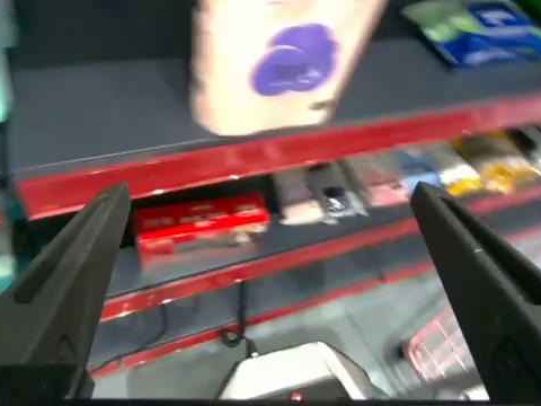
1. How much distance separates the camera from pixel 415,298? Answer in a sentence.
The camera is 1496 millimetres from pixel 415,298.
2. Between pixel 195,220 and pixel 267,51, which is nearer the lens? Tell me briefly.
Pixel 267,51, I think.
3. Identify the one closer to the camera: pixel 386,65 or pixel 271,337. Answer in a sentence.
Pixel 386,65 is nearer the lens.
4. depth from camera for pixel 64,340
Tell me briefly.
77 millimetres, roughly.
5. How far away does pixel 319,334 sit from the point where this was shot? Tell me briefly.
Around 1299 millimetres.
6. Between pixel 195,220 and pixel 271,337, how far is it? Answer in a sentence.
It comes to 728 millimetres.
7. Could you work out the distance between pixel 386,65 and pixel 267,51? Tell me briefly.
roughly 270 millimetres
